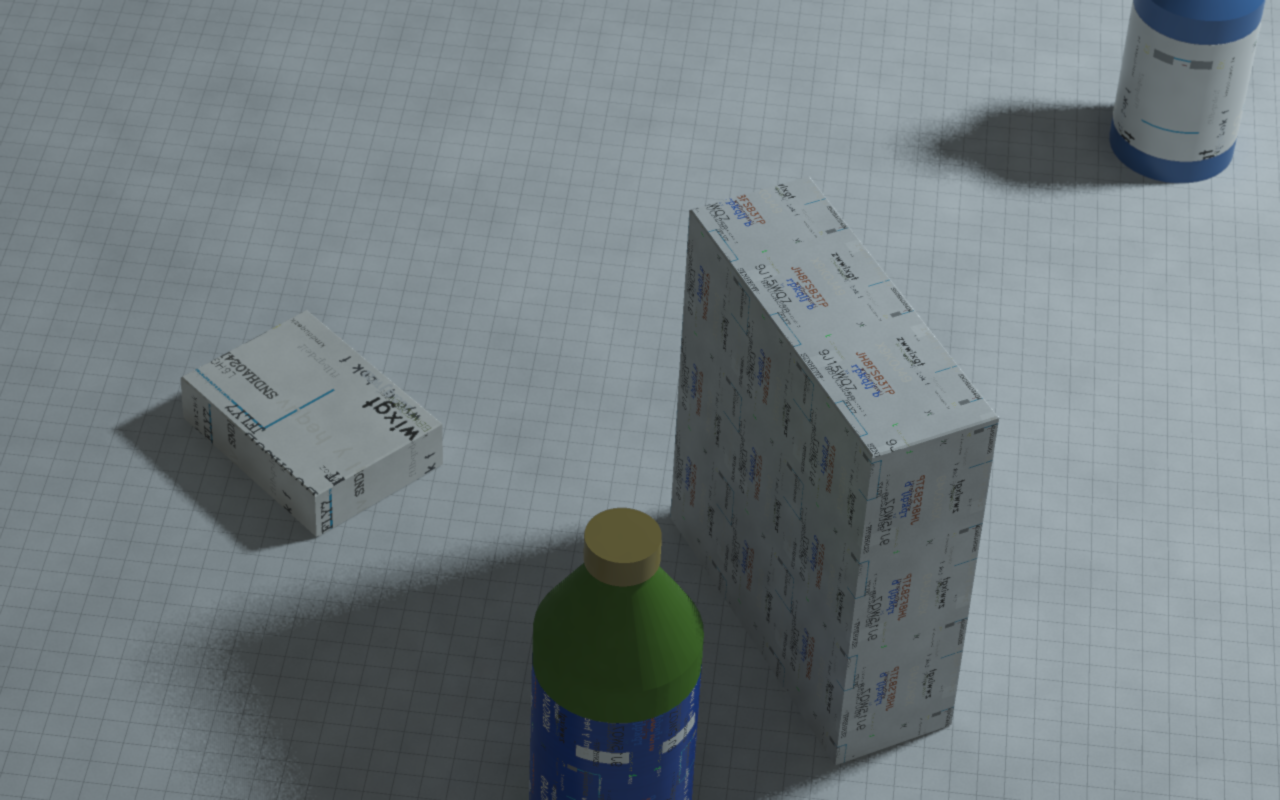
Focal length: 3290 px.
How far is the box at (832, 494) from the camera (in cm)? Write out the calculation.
True span ≈ 22.4 cm
Opposite edges: (817, 738), (849, 227)
Span in pixels = √((849 − 817)² + (738 − 227)²) = 512 px
Distance from the camera = focal length × true span / span in pixels = 3290 × 22.4 / 512 = 143.9 cm
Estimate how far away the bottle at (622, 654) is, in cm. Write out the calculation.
True span ≈ 6.7 cm
Opposite edges: (532, 652), (701, 656)
Span in pixels = √((701 − 532)² + (656 − 652)²) = 169 px
Distance from the camera = focal length × true span / span in pixels = 3290 × 6.7 / 169 = 130.4 cm
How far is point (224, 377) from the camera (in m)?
1.54
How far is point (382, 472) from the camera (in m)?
1.52
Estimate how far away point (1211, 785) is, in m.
1.42
